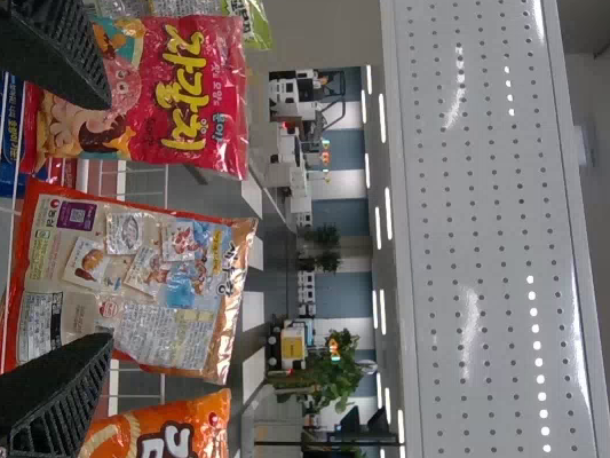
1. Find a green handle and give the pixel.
Can't see any green handle
2. Locate a silver-backed bag and estimate the distance from the camera (millimeters).
(132, 281), 399 millimetres
3. Report the depth value at the perforated white panel at (491, 222). (Unit: millimeters)
466 millimetres
